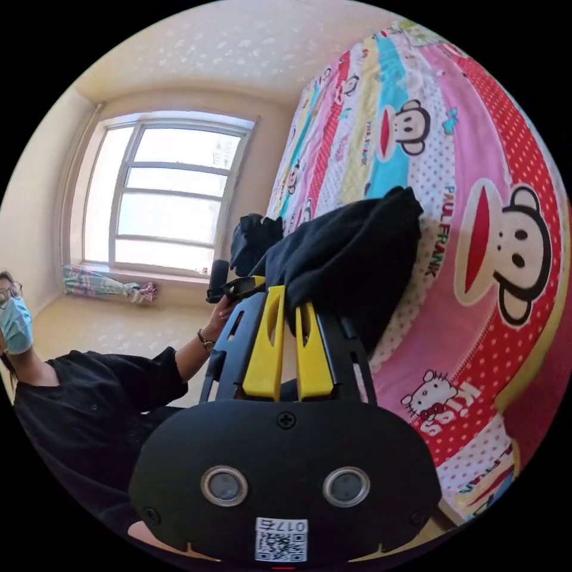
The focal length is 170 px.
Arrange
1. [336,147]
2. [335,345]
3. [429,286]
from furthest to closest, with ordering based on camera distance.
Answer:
[336,147] > [429,286] > [335,345]

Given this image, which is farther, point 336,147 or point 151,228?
point 151,228

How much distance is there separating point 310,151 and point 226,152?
128.0 centimetres

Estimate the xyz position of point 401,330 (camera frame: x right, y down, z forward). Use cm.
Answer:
(18.4, 6.0, 22.6)

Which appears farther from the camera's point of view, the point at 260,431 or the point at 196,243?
the point at 196,243

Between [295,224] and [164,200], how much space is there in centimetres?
158.1

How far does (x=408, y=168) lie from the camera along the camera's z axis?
0.21 metres

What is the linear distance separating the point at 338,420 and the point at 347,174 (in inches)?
20.07

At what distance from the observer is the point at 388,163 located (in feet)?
0.82

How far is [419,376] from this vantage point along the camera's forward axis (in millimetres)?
176

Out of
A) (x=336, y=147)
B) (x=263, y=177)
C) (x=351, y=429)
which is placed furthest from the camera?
(x=263, y=177)

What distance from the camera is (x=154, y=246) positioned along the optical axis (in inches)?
55.97

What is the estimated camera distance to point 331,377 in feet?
0.21

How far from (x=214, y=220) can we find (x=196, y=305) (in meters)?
0.90

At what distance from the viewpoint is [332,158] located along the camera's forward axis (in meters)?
0.42

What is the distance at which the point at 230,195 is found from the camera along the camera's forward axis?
138.1 centimetres

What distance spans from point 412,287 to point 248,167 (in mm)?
1657

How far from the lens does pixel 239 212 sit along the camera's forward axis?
1428 millimetres

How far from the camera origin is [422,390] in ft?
0.54

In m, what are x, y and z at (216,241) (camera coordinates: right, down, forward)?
(-0.683, -0.511, 1.519)

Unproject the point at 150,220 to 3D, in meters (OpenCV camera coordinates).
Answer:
(-1.421, -0.762, 1.313)

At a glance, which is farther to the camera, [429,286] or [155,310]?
[155,310]

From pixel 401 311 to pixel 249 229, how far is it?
0.68 meters
